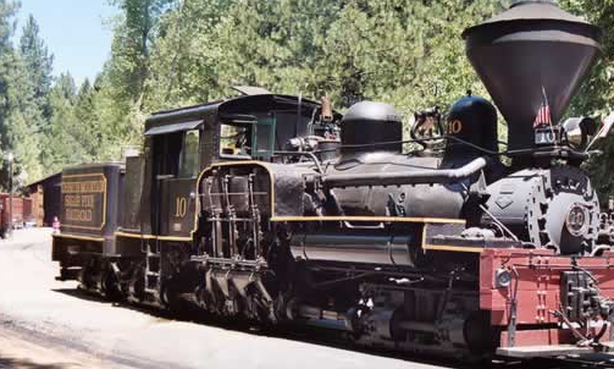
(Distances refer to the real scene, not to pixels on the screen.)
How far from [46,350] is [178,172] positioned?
13.5ft

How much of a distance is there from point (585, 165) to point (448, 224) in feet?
23.1

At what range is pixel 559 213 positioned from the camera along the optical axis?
345 inches

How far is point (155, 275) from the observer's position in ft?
44.3

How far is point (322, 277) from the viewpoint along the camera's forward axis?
1118 centimetres

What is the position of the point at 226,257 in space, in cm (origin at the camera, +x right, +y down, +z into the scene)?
(-115, 104, 1180)

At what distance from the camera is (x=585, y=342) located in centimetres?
849

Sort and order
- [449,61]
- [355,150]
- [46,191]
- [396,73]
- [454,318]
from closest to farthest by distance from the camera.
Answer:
[454,318]
[355,150]
[449,61]
[396,73]
[46,191]

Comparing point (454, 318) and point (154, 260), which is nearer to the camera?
point (454, 318)

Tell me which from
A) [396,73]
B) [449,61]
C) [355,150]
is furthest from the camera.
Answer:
[396,73]

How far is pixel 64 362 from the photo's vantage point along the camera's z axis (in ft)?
29.1

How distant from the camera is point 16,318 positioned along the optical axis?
1237 cm

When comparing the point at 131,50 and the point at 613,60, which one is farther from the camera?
the point at 131,50

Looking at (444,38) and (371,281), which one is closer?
(371,281)

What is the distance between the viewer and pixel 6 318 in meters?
12.4

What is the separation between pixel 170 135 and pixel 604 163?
7.71 meters

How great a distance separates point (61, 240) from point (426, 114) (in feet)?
31.5

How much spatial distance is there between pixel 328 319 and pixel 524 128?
3.55 metres

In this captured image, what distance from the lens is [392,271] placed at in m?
9.53

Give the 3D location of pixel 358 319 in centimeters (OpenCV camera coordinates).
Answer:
(63, 165, 998)

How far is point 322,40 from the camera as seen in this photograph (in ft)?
88.0

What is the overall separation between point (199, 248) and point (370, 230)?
12.0 feet

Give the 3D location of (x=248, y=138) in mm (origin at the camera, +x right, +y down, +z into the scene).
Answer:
(-879, -689, 12348)
